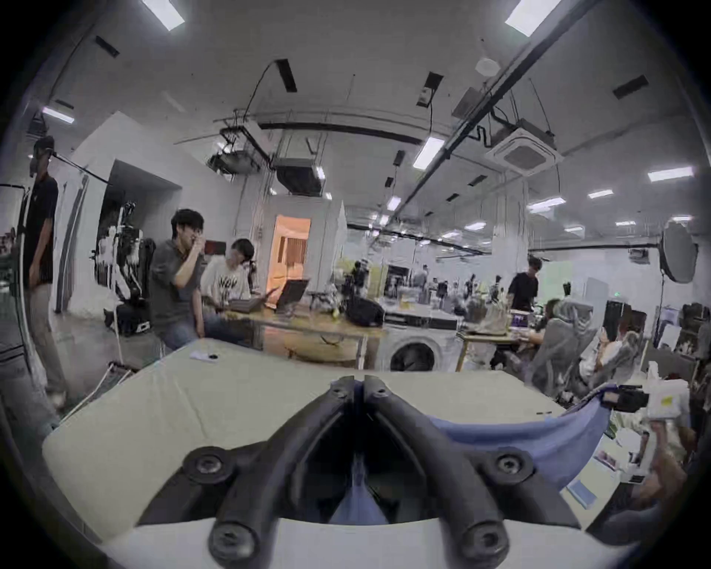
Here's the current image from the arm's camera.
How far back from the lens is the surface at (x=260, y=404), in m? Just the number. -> 0.655
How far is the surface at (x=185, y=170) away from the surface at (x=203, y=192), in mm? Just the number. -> 823
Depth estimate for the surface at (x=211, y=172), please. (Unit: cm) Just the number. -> 400.0
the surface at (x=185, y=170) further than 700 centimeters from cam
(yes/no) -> No
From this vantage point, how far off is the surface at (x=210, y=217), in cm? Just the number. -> 433.0
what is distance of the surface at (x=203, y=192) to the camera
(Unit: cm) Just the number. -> 391.6
